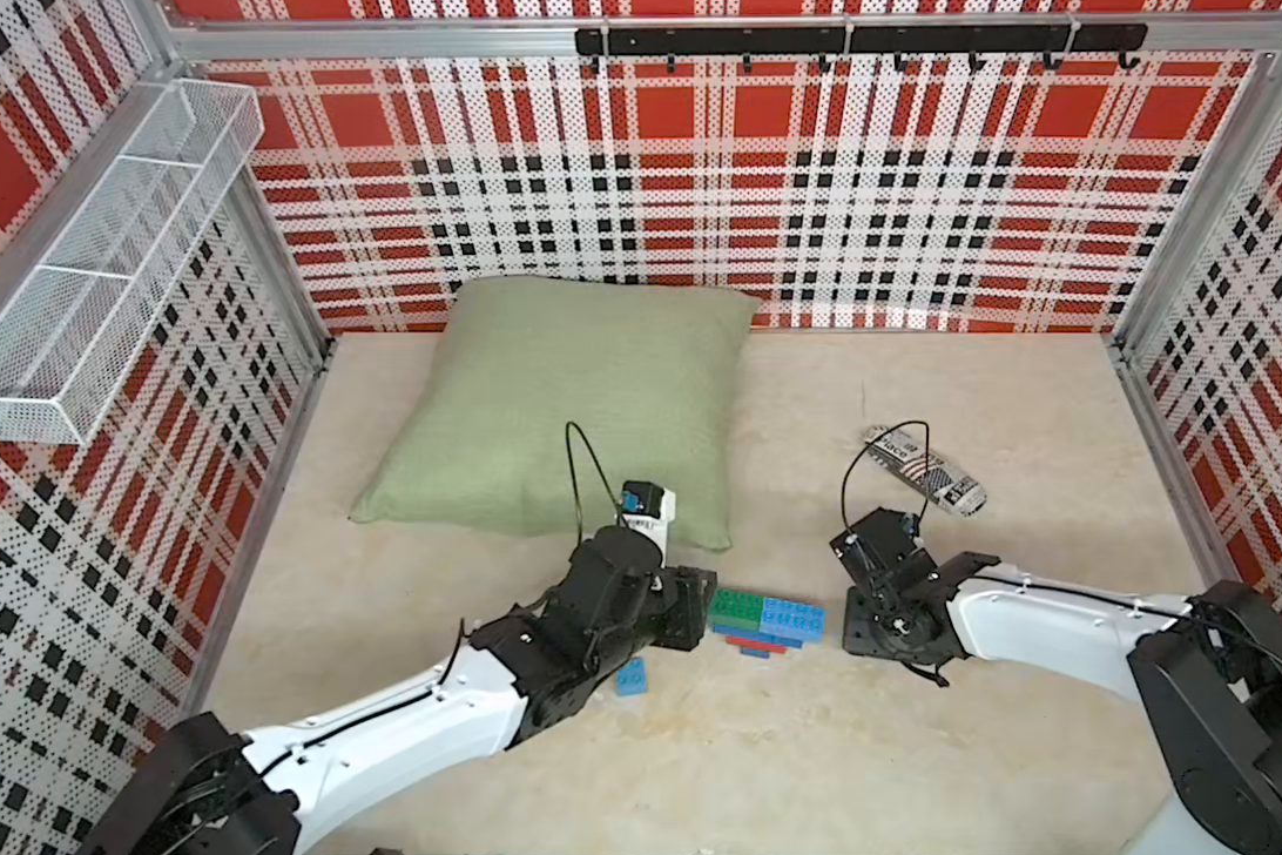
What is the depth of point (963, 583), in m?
0.67
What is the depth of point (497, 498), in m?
0.95
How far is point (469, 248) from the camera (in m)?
1.17
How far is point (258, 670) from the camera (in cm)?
93.0
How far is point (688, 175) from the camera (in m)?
1.09
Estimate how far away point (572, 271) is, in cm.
121.9
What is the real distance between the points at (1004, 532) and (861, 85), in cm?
55.1
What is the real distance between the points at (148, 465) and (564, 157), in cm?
57.9
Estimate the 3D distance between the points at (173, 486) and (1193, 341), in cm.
126.8
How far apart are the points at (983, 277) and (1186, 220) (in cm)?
25.6
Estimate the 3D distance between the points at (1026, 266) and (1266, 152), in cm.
30.1
